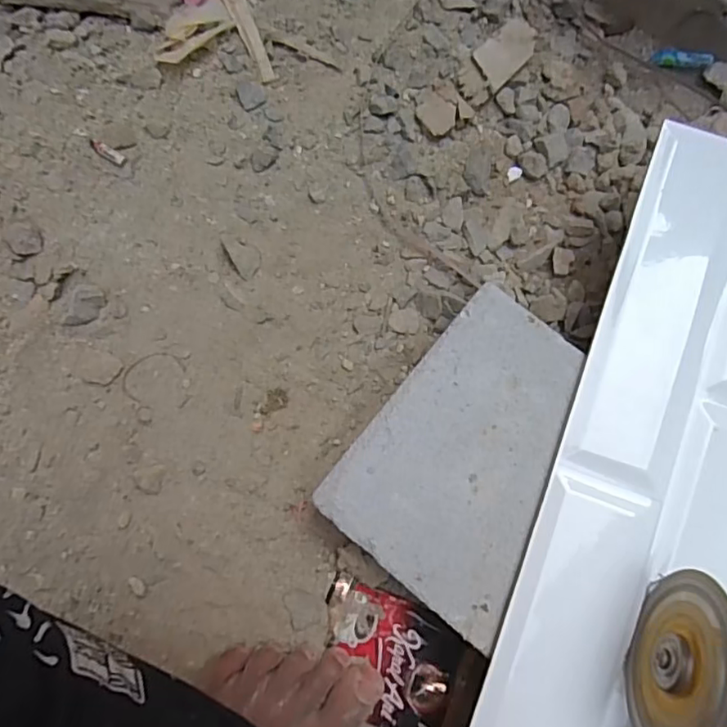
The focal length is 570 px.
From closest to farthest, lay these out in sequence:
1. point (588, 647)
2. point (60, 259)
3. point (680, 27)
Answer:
1. point (588, 647)
2. point (60, 259)
3. point (680, 27)

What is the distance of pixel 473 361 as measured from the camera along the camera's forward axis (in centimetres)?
39.2

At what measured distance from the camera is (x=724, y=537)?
36.8cm

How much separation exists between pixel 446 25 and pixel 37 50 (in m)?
0.358

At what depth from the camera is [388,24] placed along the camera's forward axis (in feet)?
1.635

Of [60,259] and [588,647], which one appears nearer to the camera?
[588,647]

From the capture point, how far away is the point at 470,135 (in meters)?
0.495

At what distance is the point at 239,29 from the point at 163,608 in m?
0.491

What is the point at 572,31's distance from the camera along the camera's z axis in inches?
20.14

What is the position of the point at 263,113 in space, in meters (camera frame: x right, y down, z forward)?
(-0.086, -0.216, 0.479)

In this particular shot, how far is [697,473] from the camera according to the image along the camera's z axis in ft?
1.221

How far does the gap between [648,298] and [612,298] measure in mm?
25

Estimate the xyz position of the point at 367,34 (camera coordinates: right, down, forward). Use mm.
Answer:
(4, -300, 499)

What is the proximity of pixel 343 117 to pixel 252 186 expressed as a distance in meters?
0.101

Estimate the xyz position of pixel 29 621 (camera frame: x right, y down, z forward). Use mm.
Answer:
(-126, 96, 225)

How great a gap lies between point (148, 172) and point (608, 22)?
0.446 meters

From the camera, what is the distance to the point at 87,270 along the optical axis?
0.441 m

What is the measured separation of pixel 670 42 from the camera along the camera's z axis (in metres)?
0.505

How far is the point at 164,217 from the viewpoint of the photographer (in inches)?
18.10

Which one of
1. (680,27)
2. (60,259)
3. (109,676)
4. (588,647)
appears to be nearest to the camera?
(109,676)

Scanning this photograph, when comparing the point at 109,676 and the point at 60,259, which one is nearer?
the point at 109,676

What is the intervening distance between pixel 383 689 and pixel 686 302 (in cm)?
35.7

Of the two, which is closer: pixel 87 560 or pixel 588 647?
pixel 588 647
